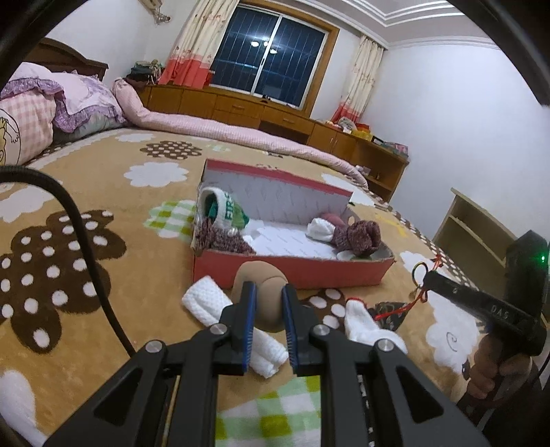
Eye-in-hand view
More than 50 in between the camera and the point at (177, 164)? no
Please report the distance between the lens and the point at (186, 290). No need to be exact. approximately 0.20 m
